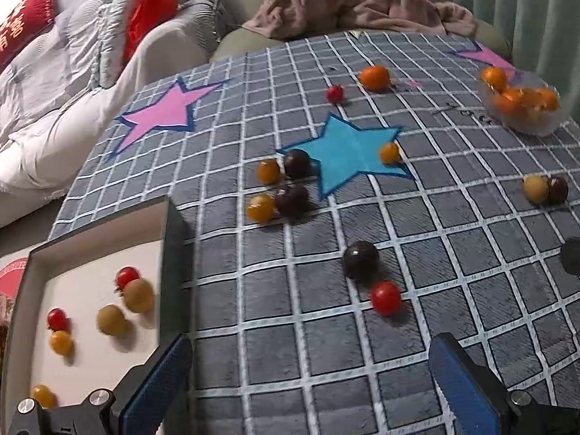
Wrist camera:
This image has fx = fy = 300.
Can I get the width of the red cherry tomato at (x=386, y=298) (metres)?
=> 0.02 metres
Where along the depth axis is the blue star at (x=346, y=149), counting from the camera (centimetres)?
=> 28 centimetres
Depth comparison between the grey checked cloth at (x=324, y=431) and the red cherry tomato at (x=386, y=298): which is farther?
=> the red cherry tomato
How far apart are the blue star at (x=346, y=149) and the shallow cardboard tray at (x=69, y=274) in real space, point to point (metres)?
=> 0.32 metres
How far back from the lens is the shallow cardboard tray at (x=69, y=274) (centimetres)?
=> 24 centimetres
